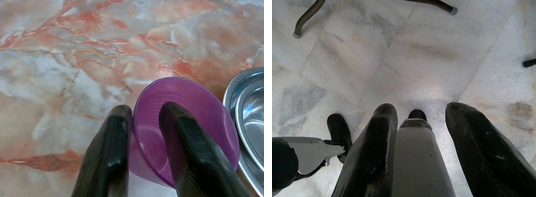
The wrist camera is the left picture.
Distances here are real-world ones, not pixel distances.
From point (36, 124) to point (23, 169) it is 4.5cm.
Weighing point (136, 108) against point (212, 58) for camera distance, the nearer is point (136, 108).
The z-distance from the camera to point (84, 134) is 18.0cm.
